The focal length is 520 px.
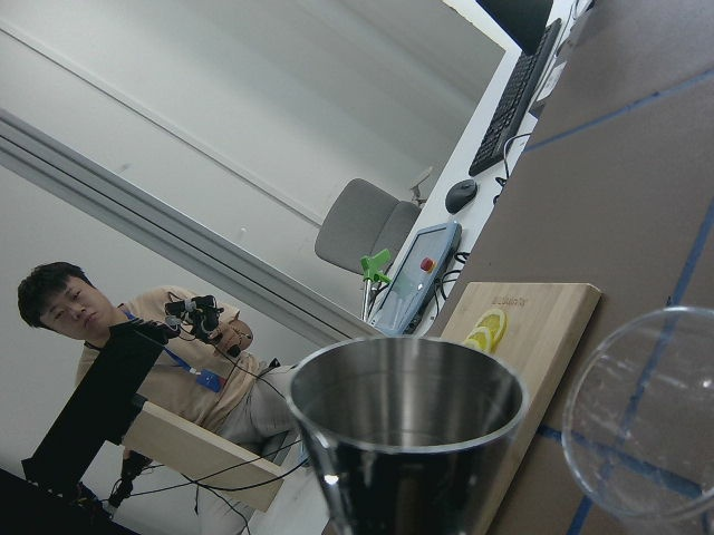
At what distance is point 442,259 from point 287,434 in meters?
0.880

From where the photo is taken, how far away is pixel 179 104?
2.583 m

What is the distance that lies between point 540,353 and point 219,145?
2.405 metres

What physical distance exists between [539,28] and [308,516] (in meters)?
1.055

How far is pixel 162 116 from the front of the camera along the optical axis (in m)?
2.549

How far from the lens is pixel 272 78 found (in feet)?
8.965

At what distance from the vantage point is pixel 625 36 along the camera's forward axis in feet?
2.411

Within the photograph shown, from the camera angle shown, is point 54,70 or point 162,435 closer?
point 162,435

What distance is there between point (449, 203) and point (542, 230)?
64.1 centimetres

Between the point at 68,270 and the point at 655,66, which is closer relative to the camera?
the point at 655,66

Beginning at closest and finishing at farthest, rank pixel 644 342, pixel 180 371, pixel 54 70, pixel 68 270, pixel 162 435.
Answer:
pixel 644 342 < pixel 162 435 < pixel 68 270 < pixel 180 371 < pixel 54 70

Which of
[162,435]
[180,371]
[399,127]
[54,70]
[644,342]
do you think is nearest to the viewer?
[644,342]

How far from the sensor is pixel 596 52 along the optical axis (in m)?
0.791

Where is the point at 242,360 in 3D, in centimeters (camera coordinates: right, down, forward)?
(-40.3, 31.7, 182.3)

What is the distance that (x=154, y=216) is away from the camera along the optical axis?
0.657m

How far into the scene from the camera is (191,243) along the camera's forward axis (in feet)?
2.194

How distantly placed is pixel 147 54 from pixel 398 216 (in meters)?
1.487

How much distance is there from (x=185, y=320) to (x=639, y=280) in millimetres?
1136

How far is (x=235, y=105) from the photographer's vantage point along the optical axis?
2666 mm

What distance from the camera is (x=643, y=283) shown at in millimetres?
453

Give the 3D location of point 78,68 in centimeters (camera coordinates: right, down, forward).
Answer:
(-132.4, -96.0, 245.5)

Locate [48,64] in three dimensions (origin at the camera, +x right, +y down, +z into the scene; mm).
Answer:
(-1452, -972, 2427)

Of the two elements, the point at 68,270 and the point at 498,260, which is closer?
the point at 498,260
